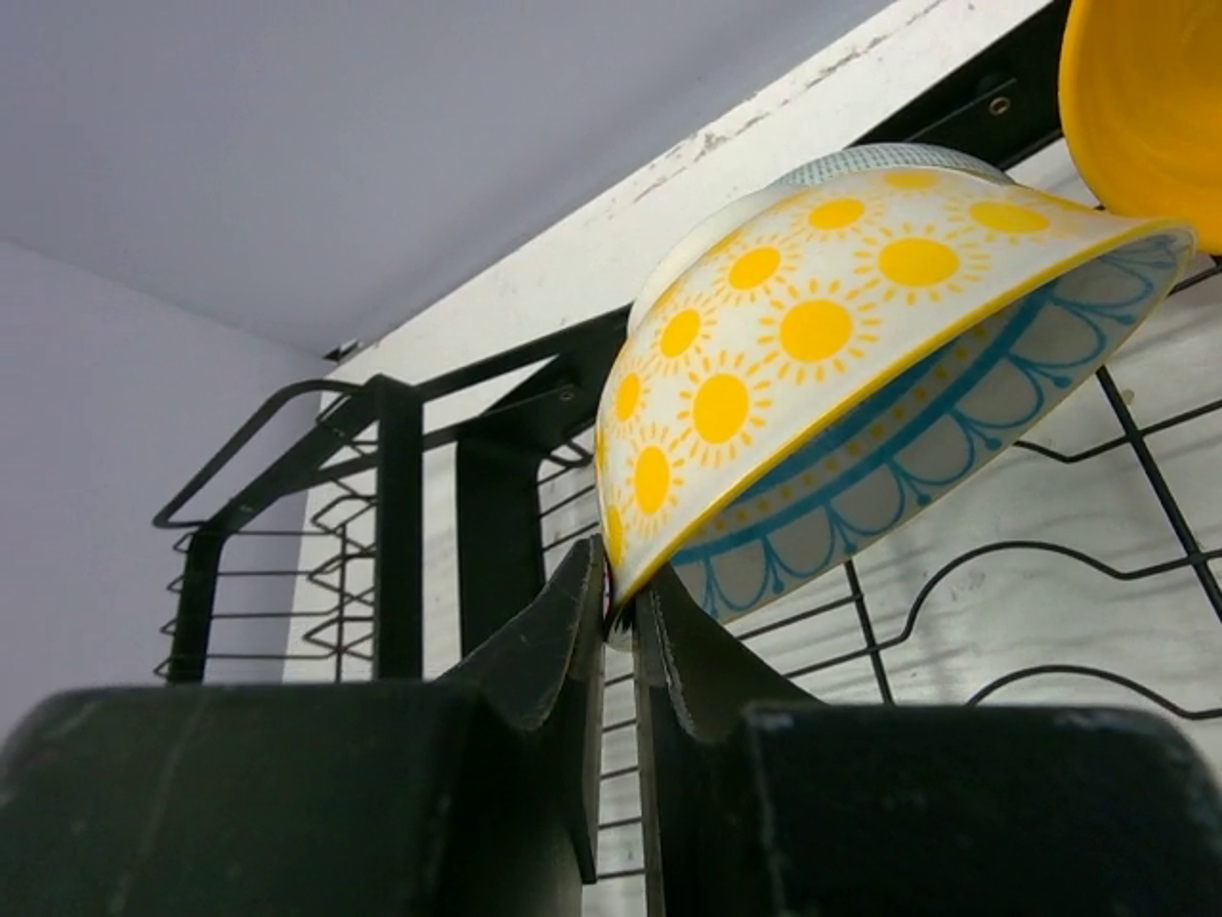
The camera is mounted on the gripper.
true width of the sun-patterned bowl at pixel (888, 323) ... 0.082 meters
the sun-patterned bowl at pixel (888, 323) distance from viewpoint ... 0.092 meters
